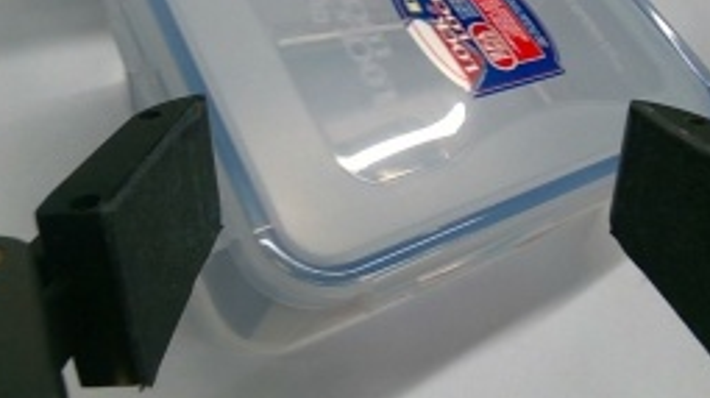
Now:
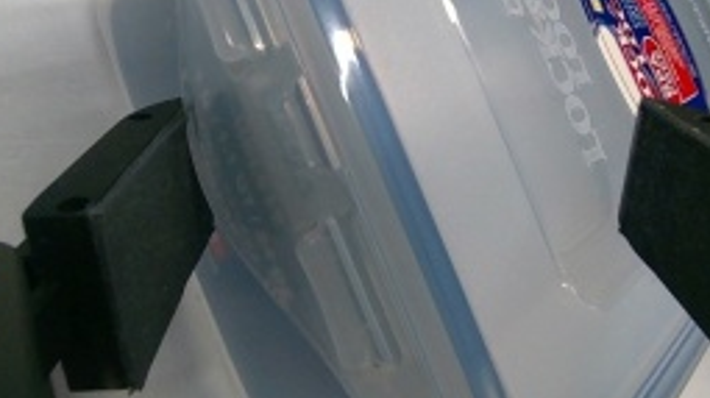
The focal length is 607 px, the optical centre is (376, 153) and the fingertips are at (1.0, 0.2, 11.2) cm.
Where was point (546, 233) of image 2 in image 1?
[325, 134]
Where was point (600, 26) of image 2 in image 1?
[413, 20]
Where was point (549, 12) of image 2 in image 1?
[357, 17]
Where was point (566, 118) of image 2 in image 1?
[361, 76]
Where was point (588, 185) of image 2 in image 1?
[373, 111]
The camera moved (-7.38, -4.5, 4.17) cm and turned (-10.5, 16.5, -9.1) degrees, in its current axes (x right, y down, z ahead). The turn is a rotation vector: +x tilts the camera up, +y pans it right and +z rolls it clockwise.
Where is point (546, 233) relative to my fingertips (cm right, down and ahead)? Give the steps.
In image 1: (325, 134)
Lens distortion: small
Corrected for the turn = (325, 134) rotated by (10.5, -16.5, 9.1) degrees = (149, -8)
Shift in x = 149 − 546 = -397 px
Pixels from centre = 149 − 376 = -227 px
Depth = (focal length × move right − pixels from centre × move ahead) ÷ shift = (607 × (-7.38) − (-227) × 4.17) ÷ (-397) = (-4479.66 − (-946.59)) ÷ (-397) = -3533.07 ÷ (-397) = 8.9 cm
Right of the camera = (x − centre x) × depth ÷ focal length = (546 − 376) × 8.9 ÷ 607 = 2.5 cm
Down from the camera = (y − centre y) × depth ÷ focal length = (233 − 153) × 8.9 ÷ 607 = 1.2 cm
Offset = (right, down, depth) − fingertips = (2.5, 1.2, 8.9) − (1.0, 0.2, 11.2) = (1.5, 1.0, -2.3) cm
Between the fingers? yes
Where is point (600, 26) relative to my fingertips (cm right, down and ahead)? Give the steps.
In image 1: (413, 20)
Lens distortion: small
Corrected for the turn = (413, 20) rotated by (10.5, -16.5, 9.1) degrees = (265, -113)
Shift in x = 265 − 600 = -335 px
Pixels from centre = 265 − 376 = -111 px
Depth = (focal length × move right − pixels from centre × move ahead) ÷ shift = (607 × (-7.38) − (-111) × 4.17) ÷ (-335) = (-4479.66 − (-462.87)) ÷ (-335) = -4016.79 ÷ (-335) = 12.0 cm
Right of the camera = (x − centre x) × depth ÷ focal length = (600 − 376) × 12.0 ÷ 607 = 4.4 cm
Down from the camera = (y − centre y) × depth ÷ focal length = (26 − 153) × 12.0 ÷ 607 = -2.5 cm
Offset = (right, down, depth) − fingertips = (4.4, -2.5, 12.0) − (1.0, 0.2, 11.2) = (3.4, -2.7, 0.8) cm
Between the fingers? no
